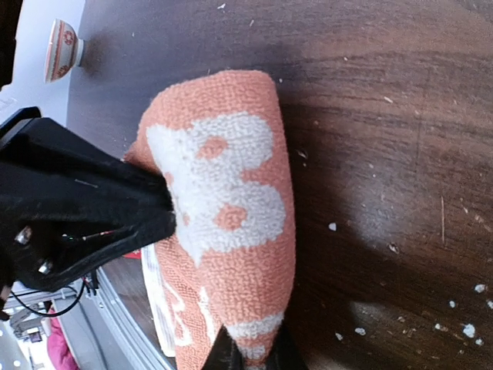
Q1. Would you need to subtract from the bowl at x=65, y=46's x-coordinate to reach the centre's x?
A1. no

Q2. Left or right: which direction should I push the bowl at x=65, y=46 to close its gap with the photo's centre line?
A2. right

